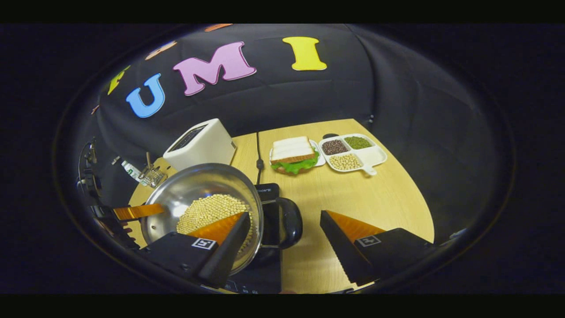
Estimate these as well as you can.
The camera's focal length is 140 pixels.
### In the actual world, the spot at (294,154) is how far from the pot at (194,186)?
21.4 cm

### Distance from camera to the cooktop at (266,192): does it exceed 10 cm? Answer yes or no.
Yes

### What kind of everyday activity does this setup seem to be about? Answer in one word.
Cooking

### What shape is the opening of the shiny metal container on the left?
Round

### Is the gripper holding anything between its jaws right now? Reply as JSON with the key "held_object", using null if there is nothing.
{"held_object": null}

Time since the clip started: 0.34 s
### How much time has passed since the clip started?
0.34 s

